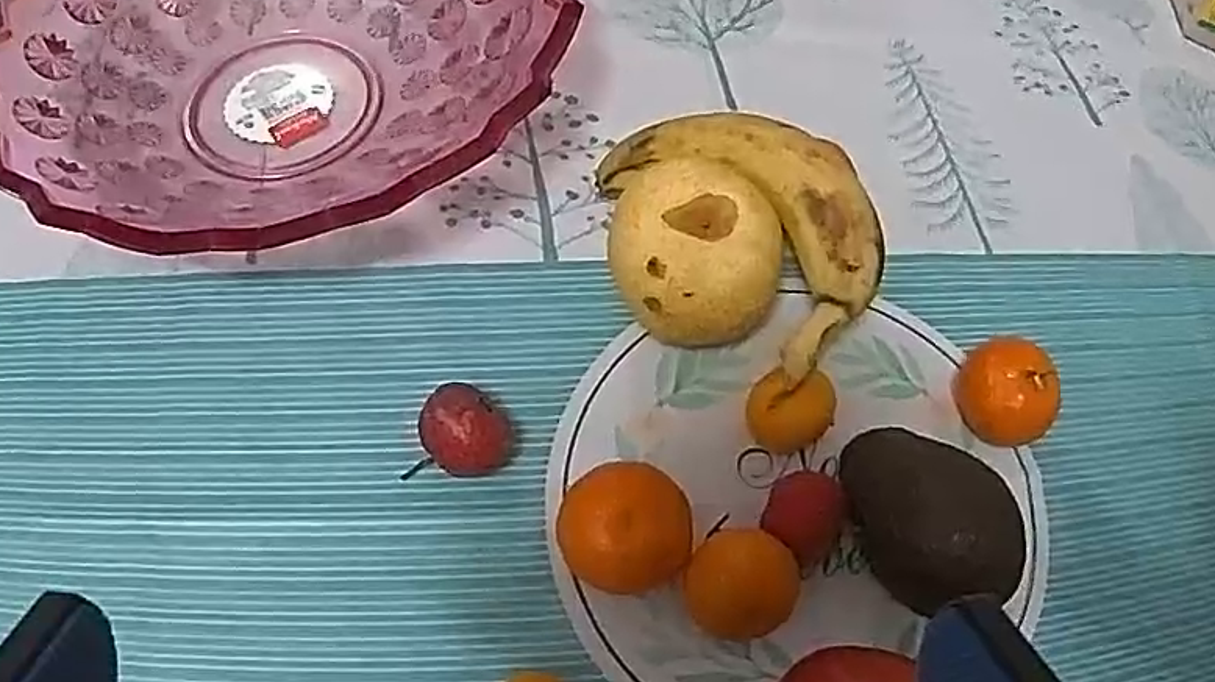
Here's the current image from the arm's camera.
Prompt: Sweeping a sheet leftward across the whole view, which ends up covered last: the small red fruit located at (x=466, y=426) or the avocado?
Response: the small red fruit

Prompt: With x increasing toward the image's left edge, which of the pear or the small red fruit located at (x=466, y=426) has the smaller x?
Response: the pear

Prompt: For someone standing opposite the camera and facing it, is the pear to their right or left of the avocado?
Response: right

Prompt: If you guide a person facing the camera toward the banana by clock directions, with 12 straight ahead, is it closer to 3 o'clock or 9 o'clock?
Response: 9 o'clock

